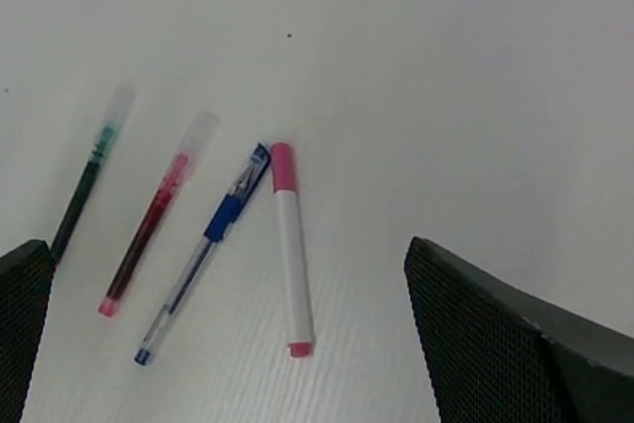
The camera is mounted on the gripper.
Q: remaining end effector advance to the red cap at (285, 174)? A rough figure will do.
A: approx. 155 mm
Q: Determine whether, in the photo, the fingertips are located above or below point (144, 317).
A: above
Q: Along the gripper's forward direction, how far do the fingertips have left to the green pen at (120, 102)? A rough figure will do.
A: approx. 241 mm
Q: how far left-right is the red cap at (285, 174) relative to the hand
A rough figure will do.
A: right by 33 mm
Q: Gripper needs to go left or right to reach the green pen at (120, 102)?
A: left
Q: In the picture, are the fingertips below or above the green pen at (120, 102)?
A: below
